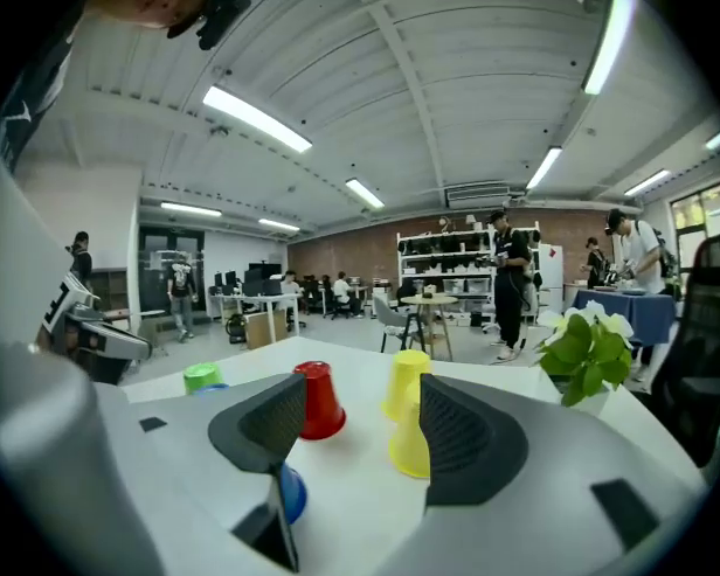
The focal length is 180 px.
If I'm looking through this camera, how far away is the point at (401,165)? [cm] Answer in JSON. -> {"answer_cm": 262.3}
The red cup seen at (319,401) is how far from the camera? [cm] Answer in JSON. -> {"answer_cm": 17.5}
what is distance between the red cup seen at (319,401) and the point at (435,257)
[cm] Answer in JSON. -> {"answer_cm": 391.3}
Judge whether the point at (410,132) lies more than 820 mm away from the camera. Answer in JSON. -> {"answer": true}
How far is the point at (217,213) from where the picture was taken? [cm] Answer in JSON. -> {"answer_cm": 280.5}
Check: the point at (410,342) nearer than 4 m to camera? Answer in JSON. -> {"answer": true}
